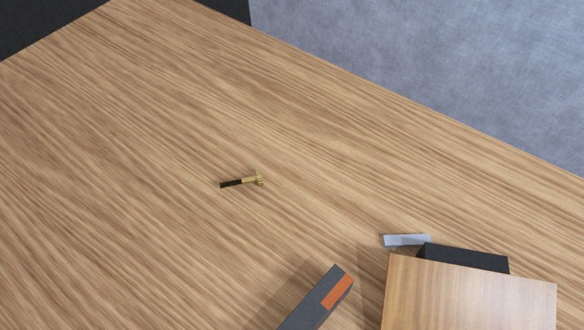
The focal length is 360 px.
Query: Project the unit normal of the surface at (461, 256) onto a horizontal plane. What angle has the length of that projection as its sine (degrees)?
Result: 0
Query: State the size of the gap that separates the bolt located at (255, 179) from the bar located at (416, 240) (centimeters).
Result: 18
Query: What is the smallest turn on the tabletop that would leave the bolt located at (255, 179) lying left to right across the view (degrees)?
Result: 12
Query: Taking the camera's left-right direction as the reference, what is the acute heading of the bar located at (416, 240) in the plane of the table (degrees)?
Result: 1
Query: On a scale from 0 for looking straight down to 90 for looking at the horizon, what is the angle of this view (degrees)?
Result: 35
